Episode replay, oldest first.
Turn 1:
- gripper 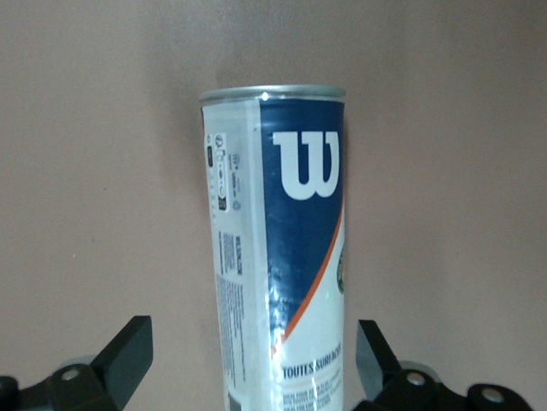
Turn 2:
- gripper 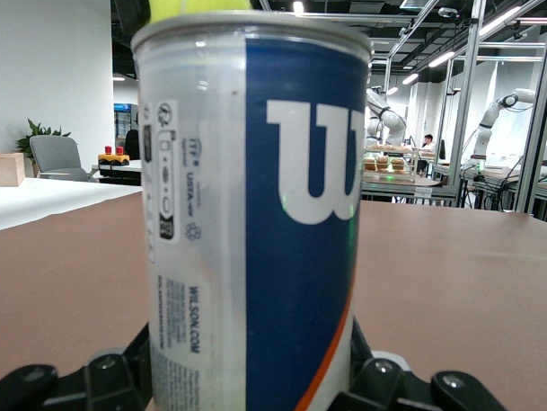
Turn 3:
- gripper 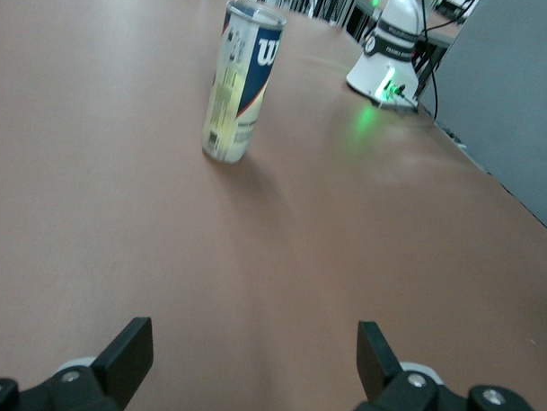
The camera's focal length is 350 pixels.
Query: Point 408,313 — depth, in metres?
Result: 0.430 meters
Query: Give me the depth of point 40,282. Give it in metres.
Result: 0.322 meters
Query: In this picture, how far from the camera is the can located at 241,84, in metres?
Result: 0.455 meters
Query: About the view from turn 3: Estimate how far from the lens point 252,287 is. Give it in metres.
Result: 0.390 meters
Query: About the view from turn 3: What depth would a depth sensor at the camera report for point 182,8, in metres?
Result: 1.028 meters
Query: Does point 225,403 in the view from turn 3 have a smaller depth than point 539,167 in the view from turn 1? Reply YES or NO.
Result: NO
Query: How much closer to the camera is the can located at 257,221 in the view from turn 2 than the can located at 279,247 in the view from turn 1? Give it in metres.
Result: 0.074 meters
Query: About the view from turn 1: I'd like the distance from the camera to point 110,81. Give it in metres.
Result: 0.219 meters
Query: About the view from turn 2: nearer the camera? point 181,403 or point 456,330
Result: point 181,403
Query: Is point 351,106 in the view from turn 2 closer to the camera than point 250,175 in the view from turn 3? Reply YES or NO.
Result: YES
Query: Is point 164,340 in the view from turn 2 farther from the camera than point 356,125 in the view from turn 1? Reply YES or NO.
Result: NO
